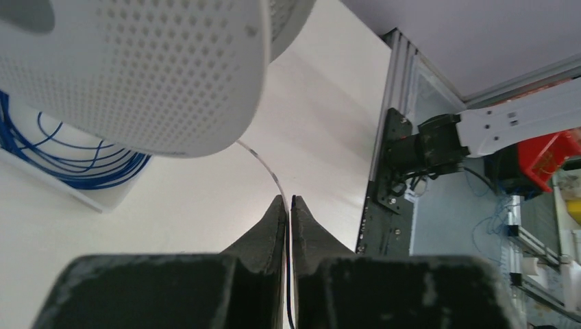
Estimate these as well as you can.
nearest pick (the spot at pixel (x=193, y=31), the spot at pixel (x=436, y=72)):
spot at pixel (x=193, y=31)
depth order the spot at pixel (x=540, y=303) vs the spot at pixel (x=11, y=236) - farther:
spot at pixel (x=540, y=303)
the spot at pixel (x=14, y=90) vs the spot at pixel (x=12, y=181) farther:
spot at pixel (x=12, y=181)
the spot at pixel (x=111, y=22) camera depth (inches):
3.4
